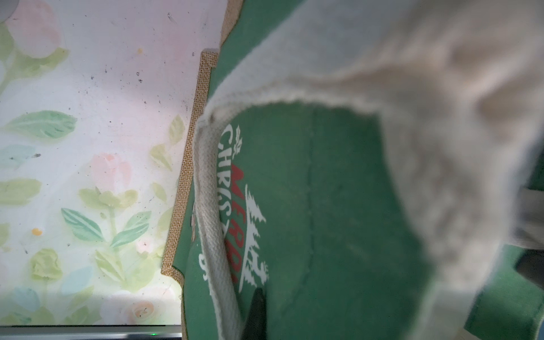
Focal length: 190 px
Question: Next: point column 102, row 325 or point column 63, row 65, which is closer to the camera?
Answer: Point column 63, row 65, I think.

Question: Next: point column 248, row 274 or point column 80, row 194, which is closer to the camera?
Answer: Point column 248, row 274, I think.

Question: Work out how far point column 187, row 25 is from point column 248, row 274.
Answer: Approximately 23.3 cm.

